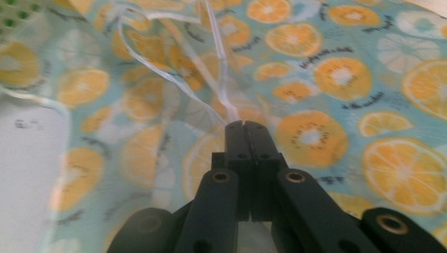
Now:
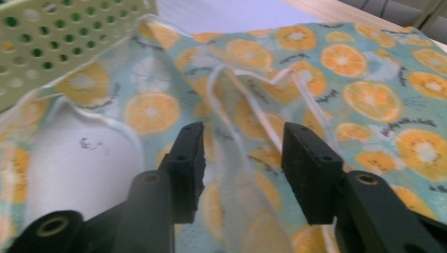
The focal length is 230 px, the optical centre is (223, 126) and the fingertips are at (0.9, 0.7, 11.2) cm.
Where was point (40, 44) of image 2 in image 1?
out of view
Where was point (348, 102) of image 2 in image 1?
[270, 45]
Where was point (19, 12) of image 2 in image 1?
out of view
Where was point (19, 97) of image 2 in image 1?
out of view
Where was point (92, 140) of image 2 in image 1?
[28, 121]
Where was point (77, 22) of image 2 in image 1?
out of view
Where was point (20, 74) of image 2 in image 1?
out of view
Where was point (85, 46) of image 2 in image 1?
[4, 25]
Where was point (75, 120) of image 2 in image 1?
[10, 104]
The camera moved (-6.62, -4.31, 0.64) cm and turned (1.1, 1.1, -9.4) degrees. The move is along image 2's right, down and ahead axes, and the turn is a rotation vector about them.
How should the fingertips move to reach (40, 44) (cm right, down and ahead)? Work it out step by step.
Match in image 1: out of view, so can't triangulate
Estimated depth ≈ 20.4 cm
Right of the camera ≈ -16.4 cm
Down from the camera ≈ -7.3 cm
From the fingertips = (right, down, depth) - fingertips = (-16.4, -7.3, 20.4) - (0.9, 0.7, 11.2) = (-17.3, -8.0, 9.2) cm
Between the fingers? no
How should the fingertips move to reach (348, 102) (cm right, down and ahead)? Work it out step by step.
Match in image 1: (270, 45)
Lens distortion: small
With the camera's turn undone = (270, 45) rotated by (-1.1, -1.1, 9.4) degrees = (277, 59)
Shift in x = 277 - 348 = -71 px
Pixels from centre = 277 - 223 = 54 px
Depth = (focal length * move right - pixels from centre * move ahead) / shift = (230 * (-6.62) - 54 * 0.64) / (-71) = (-1522.6 - 34.56) / (-71) = -1557.16 / (-71) = 21.9 cm
Right of the camera ≈ 12.1 cm
Down from the camera ≈ -2.2 cm
From the fingertips = (right, down, depth) - fingertips = (12.1, -2.2, 21.9) - (0.9, 0.7, 11.2) = (11.2, -2.9, 10.7) cm
Between the fingers? no
